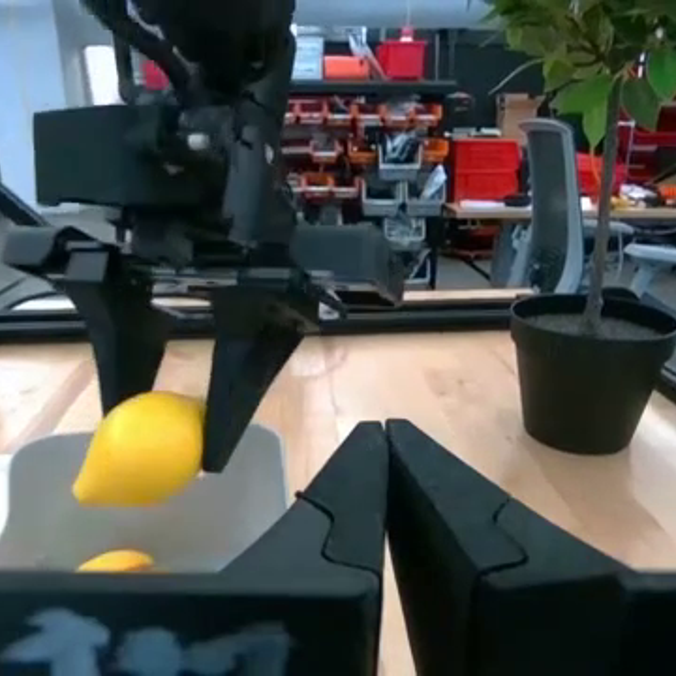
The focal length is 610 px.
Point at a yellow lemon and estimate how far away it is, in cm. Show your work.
Location: (141, 462)
Endpoints: (89, 449), (201, 449)
Size in pixels = 201 - 89 = 112 px
Physical size ~ 4.6 cm
Depth = focal length * physical size / size in pixels = 610 * 4.6 / 112 = 25.1 cm
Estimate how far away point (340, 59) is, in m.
2.21
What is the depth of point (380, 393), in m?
0.57
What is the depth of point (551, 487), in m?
0.43
